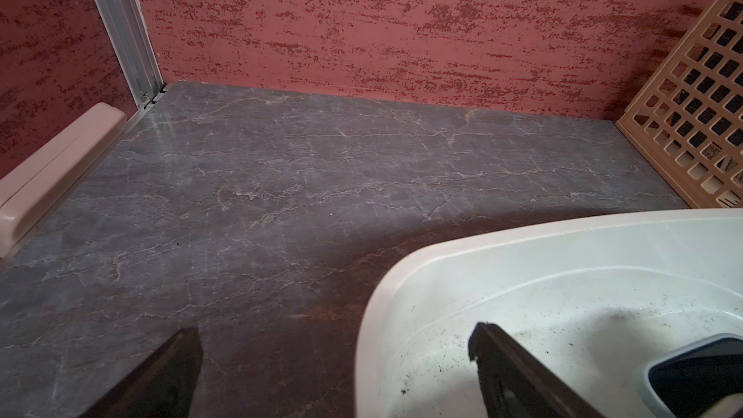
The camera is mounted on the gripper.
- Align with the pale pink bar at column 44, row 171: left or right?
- left
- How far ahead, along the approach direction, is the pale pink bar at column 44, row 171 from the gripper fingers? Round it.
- 0.16 m
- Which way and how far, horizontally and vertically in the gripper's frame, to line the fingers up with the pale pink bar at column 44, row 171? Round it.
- 0.26 m left / 0.02 m down
